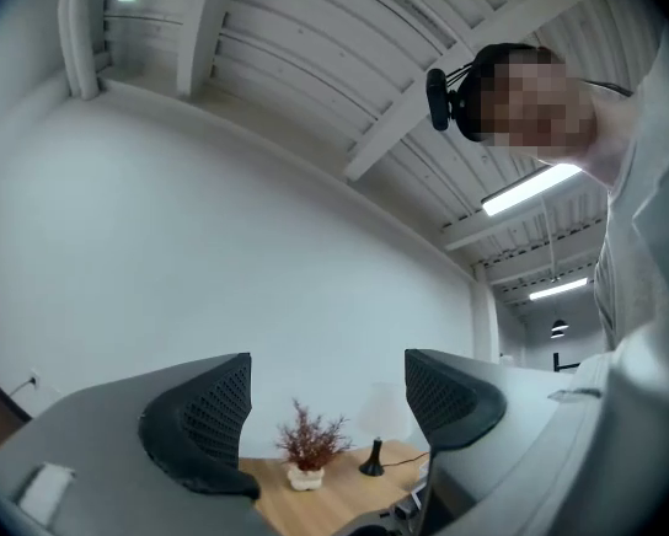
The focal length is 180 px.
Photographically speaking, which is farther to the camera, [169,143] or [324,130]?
[324,130]

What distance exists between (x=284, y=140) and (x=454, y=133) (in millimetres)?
1511

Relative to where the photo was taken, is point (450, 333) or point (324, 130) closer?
point (324, 130)

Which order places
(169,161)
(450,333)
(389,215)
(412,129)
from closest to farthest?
(169,161)
(412,129)
(389,215)
(450,333)

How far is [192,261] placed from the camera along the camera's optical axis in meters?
0.951

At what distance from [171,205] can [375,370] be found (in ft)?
6.431

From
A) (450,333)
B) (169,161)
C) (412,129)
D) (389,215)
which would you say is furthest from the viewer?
(450,333)

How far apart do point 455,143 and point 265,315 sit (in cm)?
213.8

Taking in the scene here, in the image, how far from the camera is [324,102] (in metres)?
1.233

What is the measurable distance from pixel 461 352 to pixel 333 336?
217.6 centimetres

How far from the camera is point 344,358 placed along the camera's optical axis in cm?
134.5

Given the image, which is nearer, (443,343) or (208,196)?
(208,196)

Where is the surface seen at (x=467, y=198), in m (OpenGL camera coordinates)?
(1.583, 0.790, -1.857)

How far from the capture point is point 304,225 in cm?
144.8

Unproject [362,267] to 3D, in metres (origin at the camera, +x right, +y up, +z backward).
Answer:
(0.250, 0.004, -1.669)

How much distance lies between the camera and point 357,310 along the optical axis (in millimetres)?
1518

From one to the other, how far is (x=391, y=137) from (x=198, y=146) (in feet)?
4.982

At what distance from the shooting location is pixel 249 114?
1.219 m

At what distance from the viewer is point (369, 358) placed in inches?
57.32

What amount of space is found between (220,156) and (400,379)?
8.091 feet

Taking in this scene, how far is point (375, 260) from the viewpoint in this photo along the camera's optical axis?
178.7 centimetres

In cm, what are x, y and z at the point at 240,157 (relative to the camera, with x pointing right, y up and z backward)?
(-76.1, 89.3, -125.4)

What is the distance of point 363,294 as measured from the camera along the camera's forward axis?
1.595 meters
